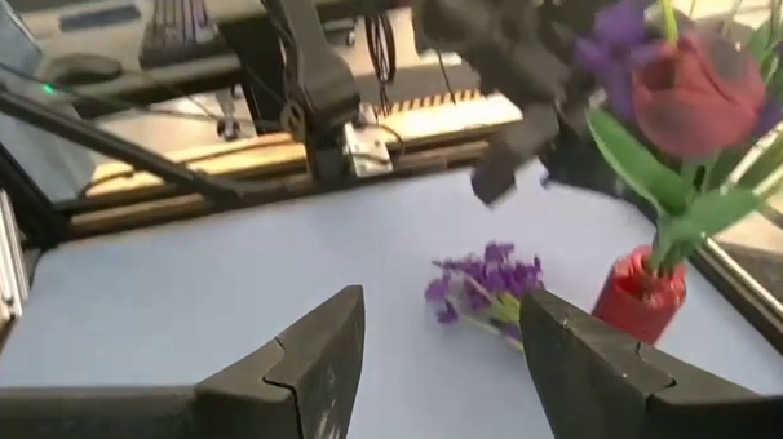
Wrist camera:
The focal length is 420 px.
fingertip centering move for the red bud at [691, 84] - 114 mm to the right and 53 mm up
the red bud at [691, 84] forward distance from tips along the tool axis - 96 mm
